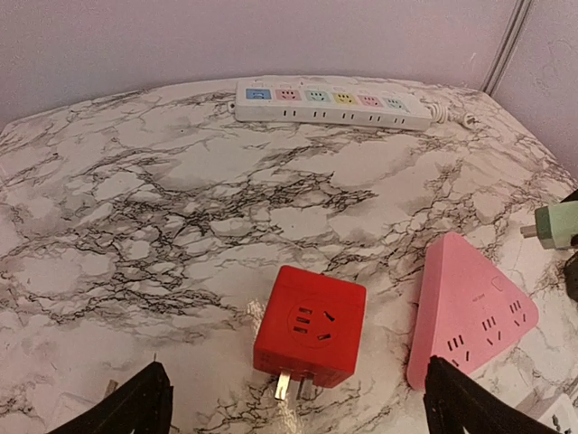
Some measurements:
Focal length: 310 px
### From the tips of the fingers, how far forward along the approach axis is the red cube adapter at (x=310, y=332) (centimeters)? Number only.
6.4

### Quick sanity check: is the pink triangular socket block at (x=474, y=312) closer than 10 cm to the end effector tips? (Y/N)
N

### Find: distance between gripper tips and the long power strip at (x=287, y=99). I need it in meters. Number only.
0.375

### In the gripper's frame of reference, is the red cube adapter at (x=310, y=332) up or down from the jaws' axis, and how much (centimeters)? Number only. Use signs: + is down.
3.9

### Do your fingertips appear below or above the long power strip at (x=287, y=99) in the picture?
below

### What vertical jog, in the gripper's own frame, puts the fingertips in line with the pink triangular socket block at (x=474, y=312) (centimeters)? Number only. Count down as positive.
6.6

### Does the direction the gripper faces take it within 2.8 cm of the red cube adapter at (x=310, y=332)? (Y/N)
N

